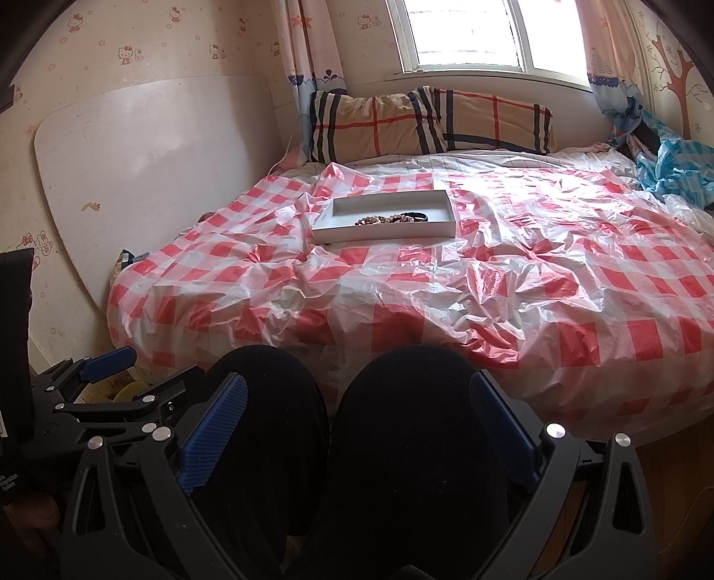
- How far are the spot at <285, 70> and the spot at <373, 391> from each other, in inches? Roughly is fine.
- About 56 inches.
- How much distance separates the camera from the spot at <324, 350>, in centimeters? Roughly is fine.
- Maybe 33 centimeters.
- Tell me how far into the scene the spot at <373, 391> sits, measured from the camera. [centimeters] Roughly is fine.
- That's 21 centimeters.
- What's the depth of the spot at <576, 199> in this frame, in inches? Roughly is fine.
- That's 21 inches.
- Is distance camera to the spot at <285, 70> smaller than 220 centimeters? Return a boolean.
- True
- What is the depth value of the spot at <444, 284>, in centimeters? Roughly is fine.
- Approximately 34 centimeters.
